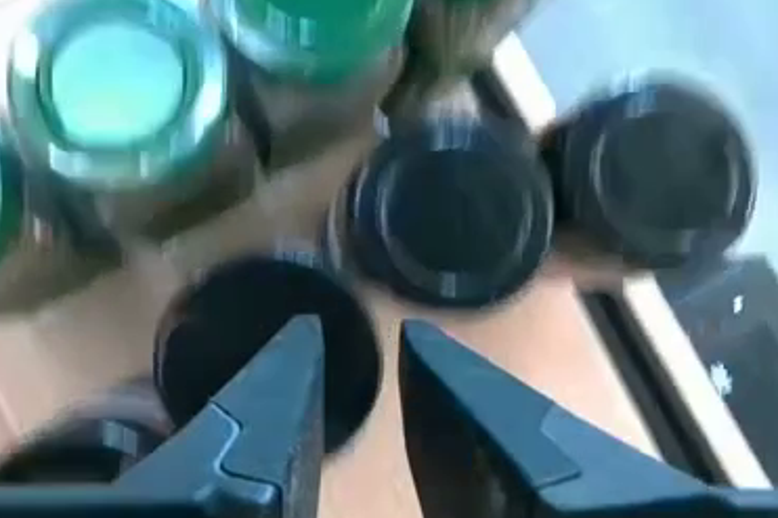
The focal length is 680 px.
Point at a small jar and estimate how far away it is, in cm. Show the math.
Position in the image: (126, 122)
Endpoints: (24, 145), (225, 78)
Span in the image = √((225 − 24)² + (145 − 78)²) = 212 px
Actual span ≈ 4.2 cm
Distance = focal length × actual span ÷ span in the image = 680 × 4.2 ÷ 212 = 13.5 cm
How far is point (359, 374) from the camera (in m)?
0.13
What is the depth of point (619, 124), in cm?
14.6
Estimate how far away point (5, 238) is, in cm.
13.9
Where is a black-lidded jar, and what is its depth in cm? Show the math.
Position in the image: (649, 156)
Endpoints: (633, 77), (665, 267)
Span in the image = √((665 − 633)² + (267 − 77)²) = 193 px
Actual span ≈ 4.2 cm
Distance = focal length × actual span ÷ span in the image = 680 × 4.2 ÷ 193 = 14.8 cm
